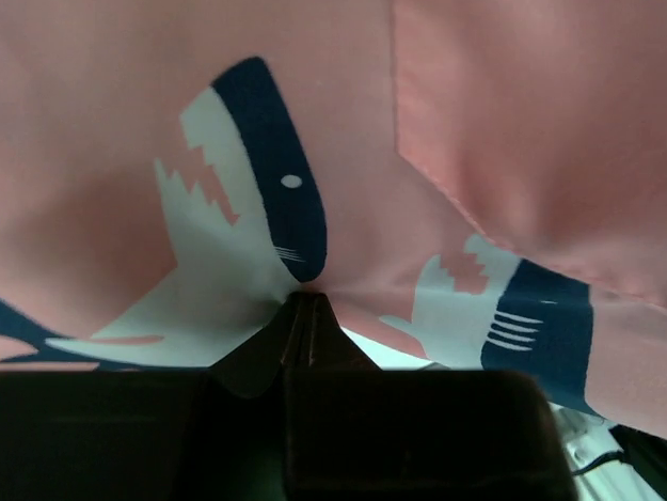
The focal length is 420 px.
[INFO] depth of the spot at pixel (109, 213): 10.2 centimetres
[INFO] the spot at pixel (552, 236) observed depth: 13.8 centimetres
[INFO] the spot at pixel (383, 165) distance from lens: 11.6 centimetres
